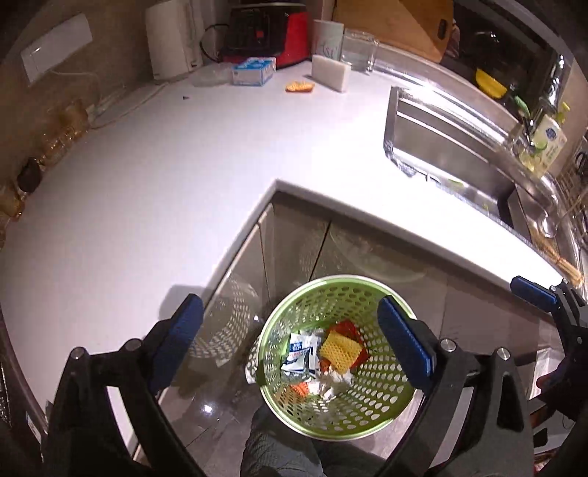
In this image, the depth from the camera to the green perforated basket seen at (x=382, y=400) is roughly 298 millimeters.
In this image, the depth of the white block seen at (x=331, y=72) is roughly 363 millimeters.
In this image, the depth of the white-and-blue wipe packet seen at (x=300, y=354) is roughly 486 millimeters.
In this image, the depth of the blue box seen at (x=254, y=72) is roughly 354 millimeters.
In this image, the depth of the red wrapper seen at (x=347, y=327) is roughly 492 millimeters.
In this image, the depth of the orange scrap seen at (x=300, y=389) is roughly 437 millimeters.
